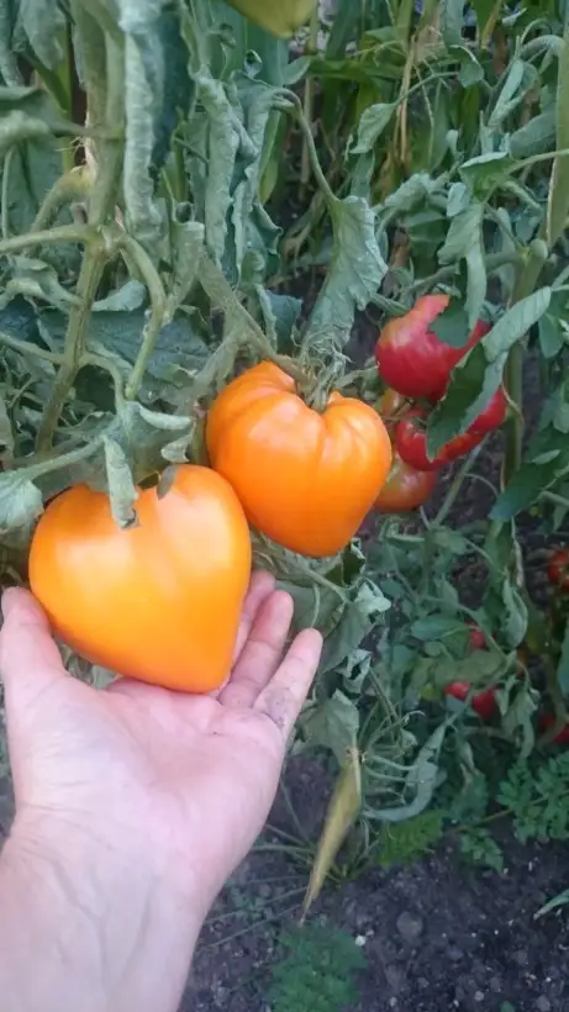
Estimate the distance from the camera to the green leaf at (x=253, y=165). Report lengths in inches.
About 29 in from the camera.

What gripper opening do I need for the ribbed tomato at (x=148, y=580)? Report lengths in inches.
Best guess: 4 in.

For this image, determine the depth of the ribbed tomato at (x=148, y=580). Report lengths in inches.
I'd estimate 27 in.

